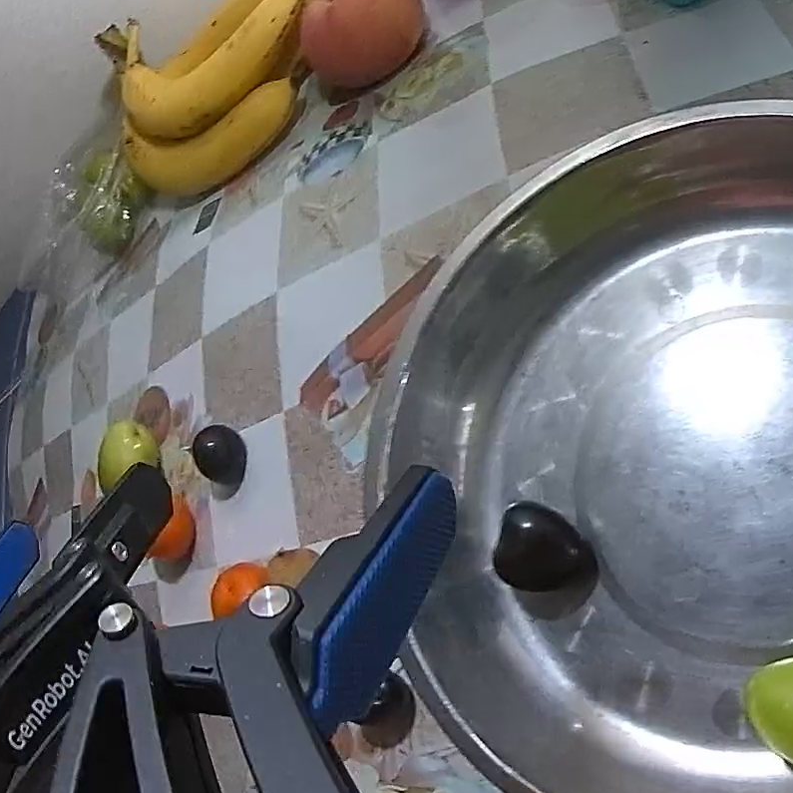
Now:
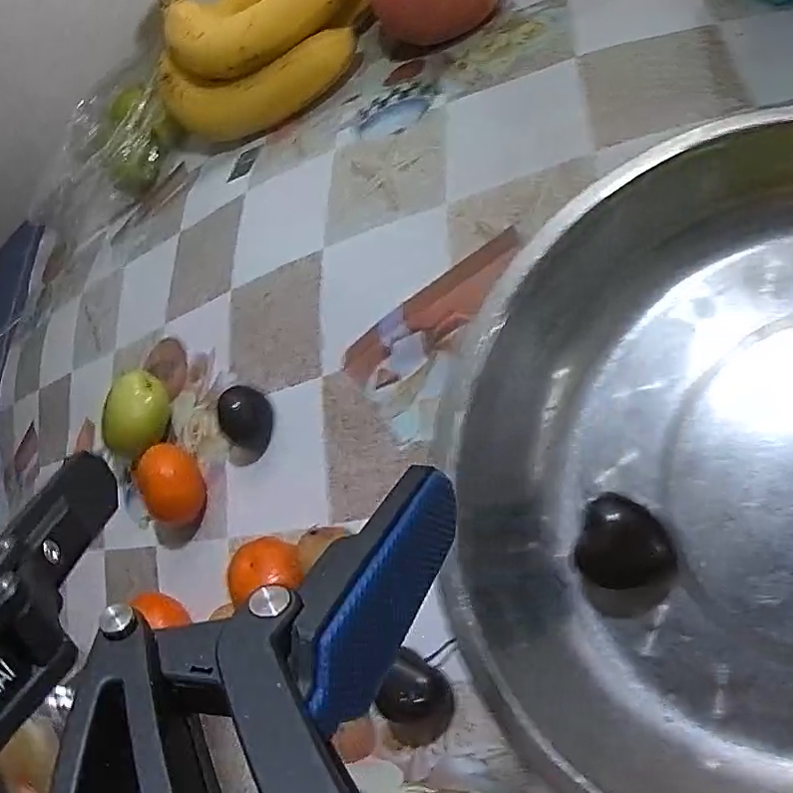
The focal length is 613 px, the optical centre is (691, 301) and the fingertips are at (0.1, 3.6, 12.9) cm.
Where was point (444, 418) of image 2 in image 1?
[374, 442]
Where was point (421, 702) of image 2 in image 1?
[378, 705]
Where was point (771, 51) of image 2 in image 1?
[672, 56]
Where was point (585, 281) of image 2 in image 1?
[495, 302]
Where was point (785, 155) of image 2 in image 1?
[676, 160]
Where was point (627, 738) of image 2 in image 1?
[559, 736]
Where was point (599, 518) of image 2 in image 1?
[515, 526]
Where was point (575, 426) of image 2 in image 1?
[496, 441]
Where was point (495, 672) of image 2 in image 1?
[431, 677]
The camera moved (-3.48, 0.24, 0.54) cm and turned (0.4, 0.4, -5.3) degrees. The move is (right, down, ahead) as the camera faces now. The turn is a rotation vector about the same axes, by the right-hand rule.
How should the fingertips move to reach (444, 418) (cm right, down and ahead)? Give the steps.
Match in image 1: (374, 442)
Lens distortion: too large to triangulate
Depth ≈ 17.2 cm
Right of the camera ≈ -7.5 cm
Down from the camera ≈ 3.5 cm
Offset = (right, down, depth) − fingertips = (-7.5, 3.5, 17.2) − (0.1, 3.6, 12.9) = (-7.6, -0.1, 4.3) cm
If I closed now, would that point be between the fingertips? no
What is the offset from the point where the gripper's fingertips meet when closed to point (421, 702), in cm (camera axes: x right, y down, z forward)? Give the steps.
Match in image 1: (378, 705)
Lens distortion: too large to triangulate
Depth ≈ 14.9 cm
Right of the camera ≈ -8.5 cm
Down from the camera ≈ 12.6 cm
Offset = (right, down, depth) − fingertips = (-8.5, 12.6, 14.9) − (0.1, 3.6, 12.9) = (-8.6, 9.0, 2.0) cm
If I closed now, would that point be between the fingertips? no
